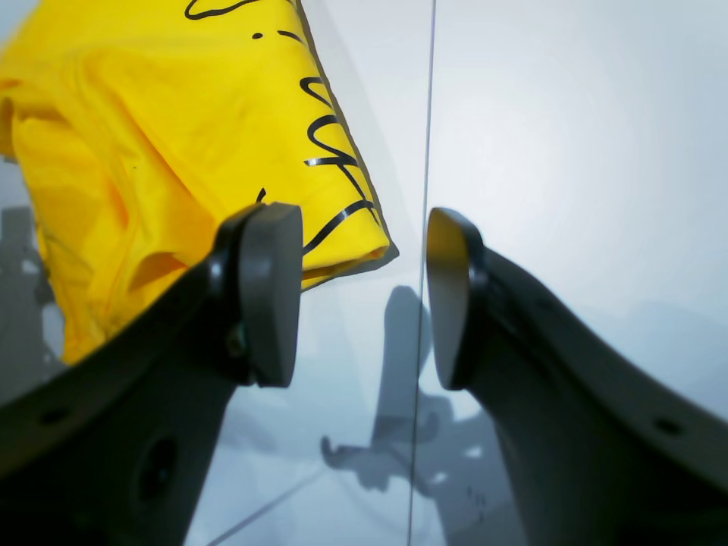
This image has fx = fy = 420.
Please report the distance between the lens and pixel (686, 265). approximately 18.6 cm
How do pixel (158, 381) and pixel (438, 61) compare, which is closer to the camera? pixel (158, 381)
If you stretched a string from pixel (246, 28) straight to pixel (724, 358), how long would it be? approximately 27.2 cm
